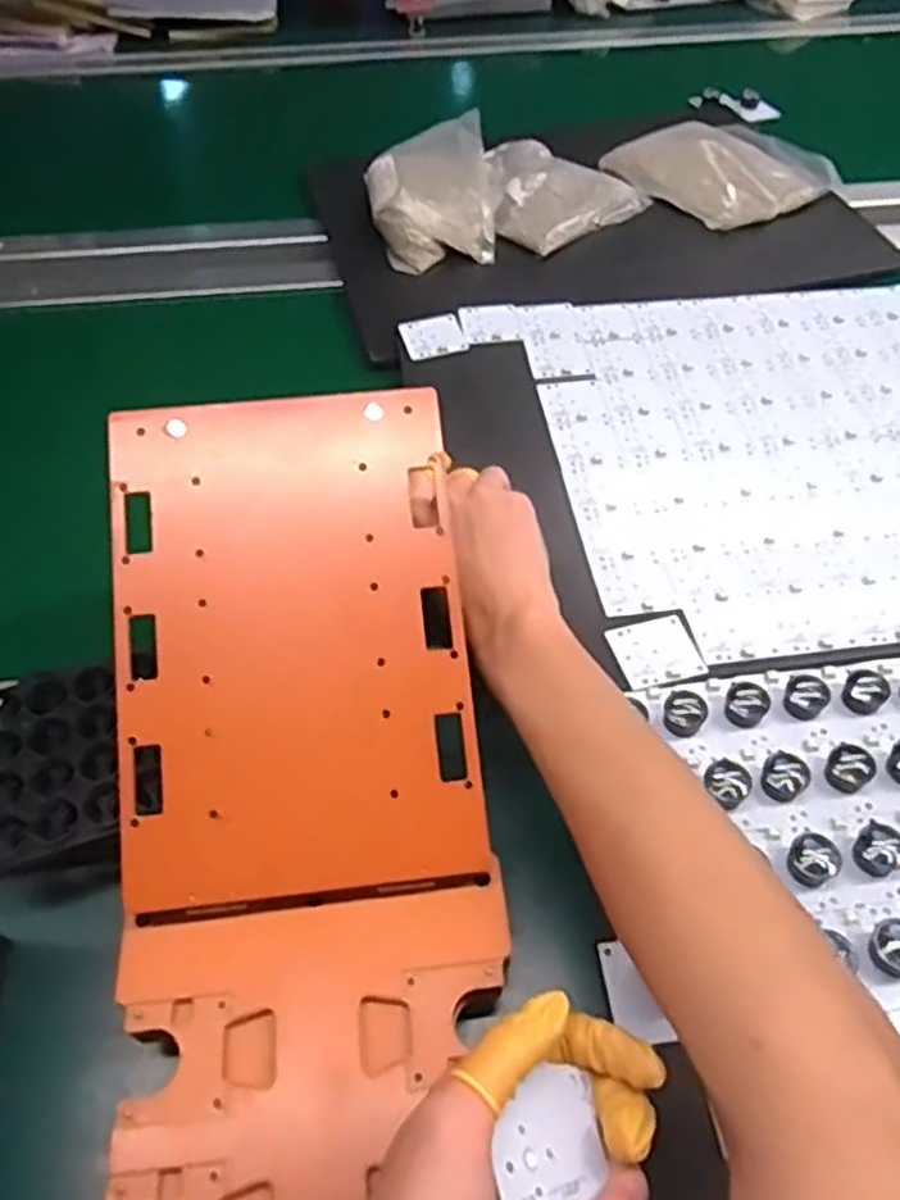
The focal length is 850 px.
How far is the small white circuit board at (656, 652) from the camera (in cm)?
49.8
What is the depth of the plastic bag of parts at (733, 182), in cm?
82.5
